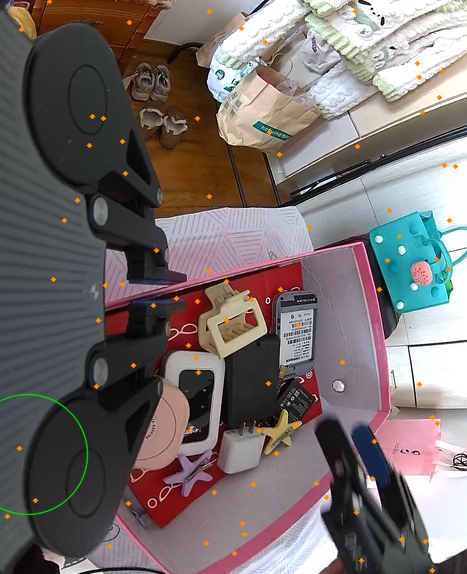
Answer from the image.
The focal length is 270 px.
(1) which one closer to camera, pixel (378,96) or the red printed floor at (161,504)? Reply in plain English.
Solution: The red printed floor at (161,504), by the look of it.
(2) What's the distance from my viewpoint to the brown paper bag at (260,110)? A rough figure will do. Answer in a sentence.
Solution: It's 0.83m away.
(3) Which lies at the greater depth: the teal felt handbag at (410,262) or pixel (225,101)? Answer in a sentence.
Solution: Pixel (225,101) lies farther out.
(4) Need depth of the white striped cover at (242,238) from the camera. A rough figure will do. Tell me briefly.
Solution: 0.30m or so.
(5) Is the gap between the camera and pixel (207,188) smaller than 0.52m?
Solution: No
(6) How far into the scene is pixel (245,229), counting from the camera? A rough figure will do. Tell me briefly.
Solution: Roughly 0.31m from the viewpoint.
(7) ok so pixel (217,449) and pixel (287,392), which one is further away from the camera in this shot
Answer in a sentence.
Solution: Pixel (287,392), it's more distant.
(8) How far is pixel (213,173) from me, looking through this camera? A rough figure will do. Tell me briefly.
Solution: Roughly 1.13m from the viewpoint.
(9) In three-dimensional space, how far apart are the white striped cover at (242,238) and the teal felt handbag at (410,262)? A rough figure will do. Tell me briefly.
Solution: Approximately 0.65m.
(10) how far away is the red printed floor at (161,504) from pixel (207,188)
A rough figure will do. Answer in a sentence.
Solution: My estimate is 1.10m.
